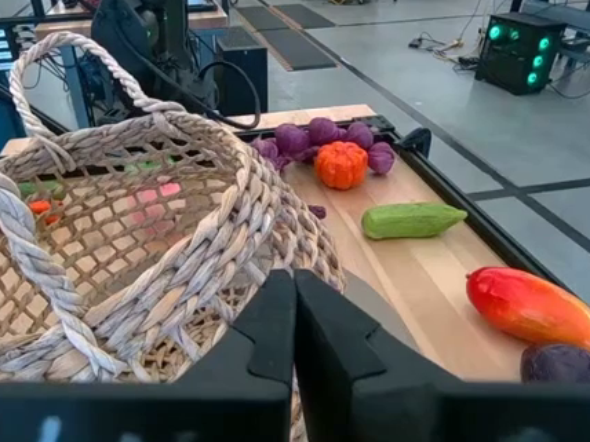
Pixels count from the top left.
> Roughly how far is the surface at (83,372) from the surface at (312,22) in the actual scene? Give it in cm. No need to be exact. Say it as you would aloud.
five hundred forty-nine centimetres
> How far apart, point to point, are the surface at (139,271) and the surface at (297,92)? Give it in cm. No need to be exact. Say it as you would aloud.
three hundred sixteen centimetres
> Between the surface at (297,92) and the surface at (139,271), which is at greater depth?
the surface at (297,92)
